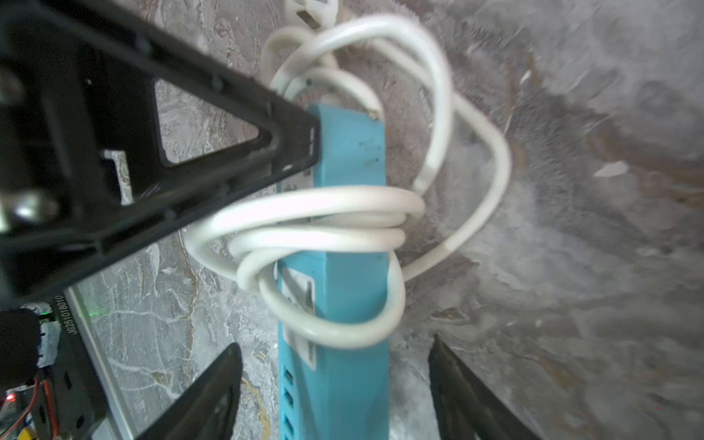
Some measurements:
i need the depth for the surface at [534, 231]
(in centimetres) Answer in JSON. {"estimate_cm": 12.6}
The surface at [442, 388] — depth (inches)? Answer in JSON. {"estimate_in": 3.3}
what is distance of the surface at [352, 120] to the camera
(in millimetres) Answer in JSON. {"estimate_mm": 89}
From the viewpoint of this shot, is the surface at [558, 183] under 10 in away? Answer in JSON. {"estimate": true}
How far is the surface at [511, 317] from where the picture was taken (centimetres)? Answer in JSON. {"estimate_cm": 12.4}
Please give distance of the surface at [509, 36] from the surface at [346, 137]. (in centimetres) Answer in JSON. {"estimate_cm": 13.2}
